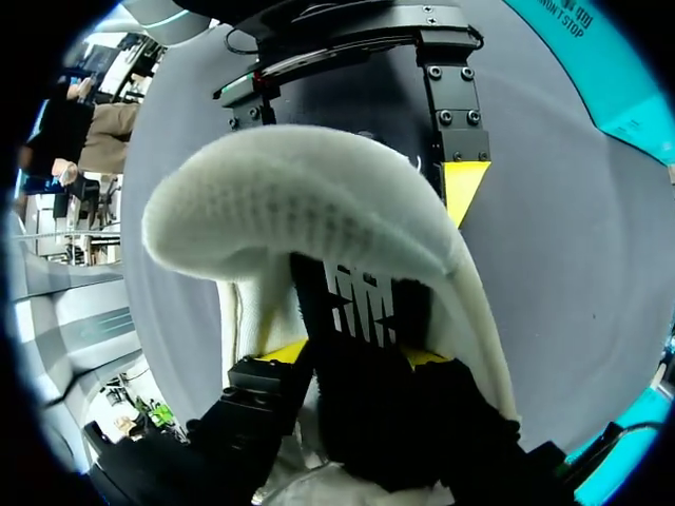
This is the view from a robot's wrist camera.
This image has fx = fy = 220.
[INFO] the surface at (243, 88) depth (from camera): 2.9 inches
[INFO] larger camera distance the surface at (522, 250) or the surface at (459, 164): the surface at (522, 250)
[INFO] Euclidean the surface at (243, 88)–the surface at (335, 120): 2.7 inches
